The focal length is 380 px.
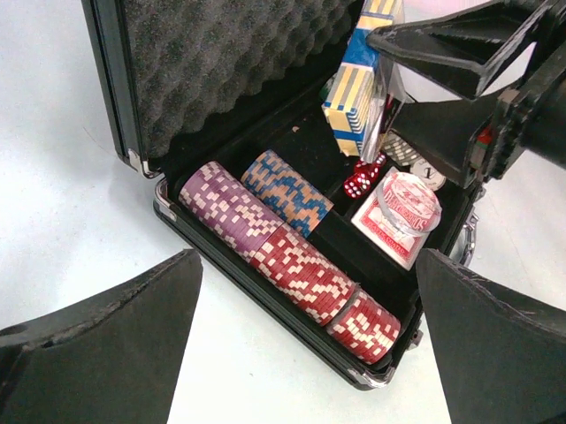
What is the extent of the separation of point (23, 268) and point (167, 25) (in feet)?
0.560

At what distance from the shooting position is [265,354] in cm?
26.5

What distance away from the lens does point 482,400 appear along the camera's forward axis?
0.089 metres

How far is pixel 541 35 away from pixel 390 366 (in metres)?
0.217

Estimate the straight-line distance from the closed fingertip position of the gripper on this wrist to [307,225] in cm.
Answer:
13.3

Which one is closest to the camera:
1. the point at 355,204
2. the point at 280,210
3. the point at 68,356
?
the point at 68,356

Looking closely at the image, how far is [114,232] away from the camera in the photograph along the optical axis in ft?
0.896

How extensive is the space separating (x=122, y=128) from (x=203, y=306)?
127mm

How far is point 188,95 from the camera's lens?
0.262 metres

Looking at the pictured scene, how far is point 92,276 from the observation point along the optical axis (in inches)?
10.02

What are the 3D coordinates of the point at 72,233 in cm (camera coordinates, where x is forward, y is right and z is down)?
(26.4, -14.0, 1.4)

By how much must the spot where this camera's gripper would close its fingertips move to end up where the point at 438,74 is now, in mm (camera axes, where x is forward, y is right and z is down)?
(50, 75, -92)

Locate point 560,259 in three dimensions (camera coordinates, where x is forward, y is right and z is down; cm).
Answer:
(42.6, 33.1, 5.6)

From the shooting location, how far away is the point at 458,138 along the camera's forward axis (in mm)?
258

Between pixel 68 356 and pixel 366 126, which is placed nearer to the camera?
pixel 68 356

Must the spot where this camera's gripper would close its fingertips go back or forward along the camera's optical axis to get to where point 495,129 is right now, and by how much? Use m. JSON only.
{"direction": "forward", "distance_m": 0.049}

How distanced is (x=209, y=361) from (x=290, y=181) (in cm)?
13.7

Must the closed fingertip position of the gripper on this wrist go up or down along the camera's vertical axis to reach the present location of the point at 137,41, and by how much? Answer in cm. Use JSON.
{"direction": "up", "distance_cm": 10.6}

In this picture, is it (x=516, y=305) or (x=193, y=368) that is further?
(x=193, y=368)

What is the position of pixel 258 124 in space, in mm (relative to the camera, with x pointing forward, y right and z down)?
(310, -19, -70)

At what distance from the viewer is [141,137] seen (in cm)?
23.4

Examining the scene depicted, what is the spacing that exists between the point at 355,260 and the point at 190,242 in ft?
0.438

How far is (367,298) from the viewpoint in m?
0.260

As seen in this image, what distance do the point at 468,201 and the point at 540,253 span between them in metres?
0.146

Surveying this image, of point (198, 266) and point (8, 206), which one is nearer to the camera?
point (198, 266)

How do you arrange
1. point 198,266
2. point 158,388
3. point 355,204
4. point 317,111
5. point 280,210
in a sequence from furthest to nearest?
point 317,111, point 355,204, point 280,210, point 198,266, point 158,388

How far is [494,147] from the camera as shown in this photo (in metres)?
0.206
